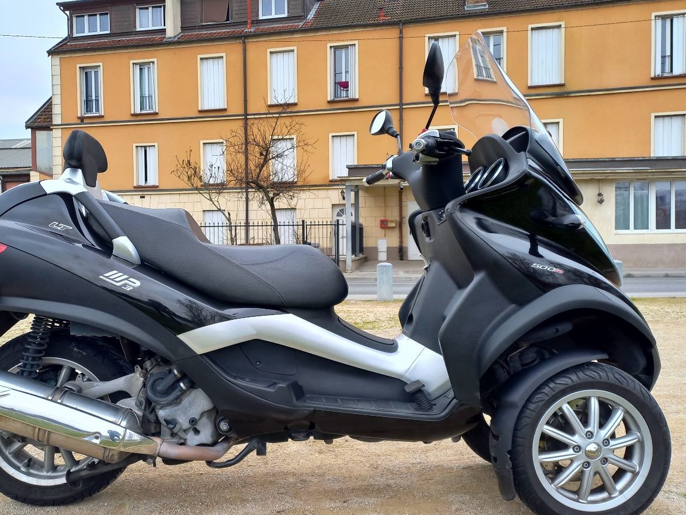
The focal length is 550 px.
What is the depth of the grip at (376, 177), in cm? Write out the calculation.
Edge pixels: (363, 182), (387, 172)
Physical size ≈ 9.9 cm
Size in pixels = √((387 − 363)² + (182 − 172)²) = 26 px
Distance from the camera = focal length × physical size ÷ size in pixels = 550 × 9.9 ÷ 26 = 209.4 cm
